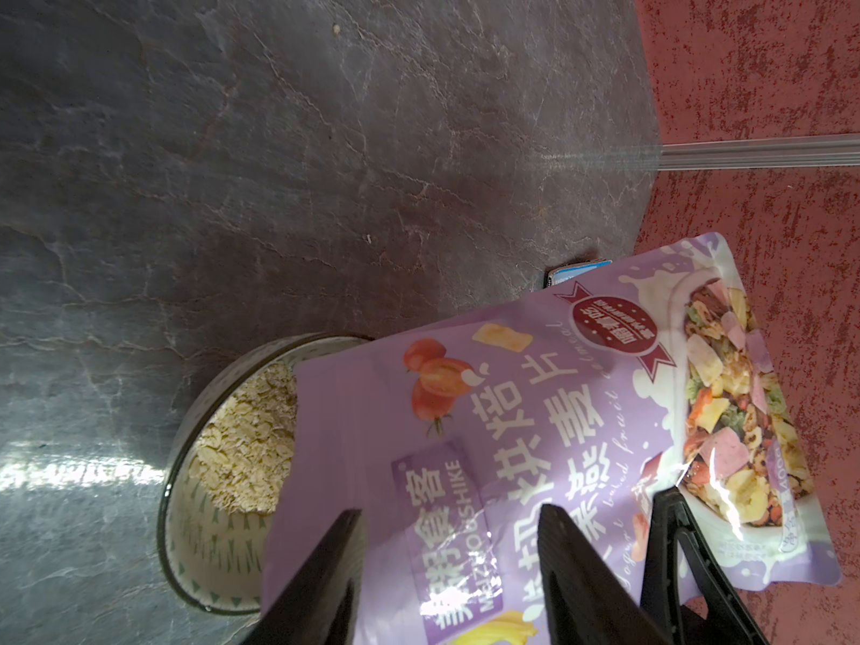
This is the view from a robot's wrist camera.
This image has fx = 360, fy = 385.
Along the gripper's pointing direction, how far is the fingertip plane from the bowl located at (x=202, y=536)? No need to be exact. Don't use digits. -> Three centimetres.
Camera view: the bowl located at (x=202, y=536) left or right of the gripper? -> Left.
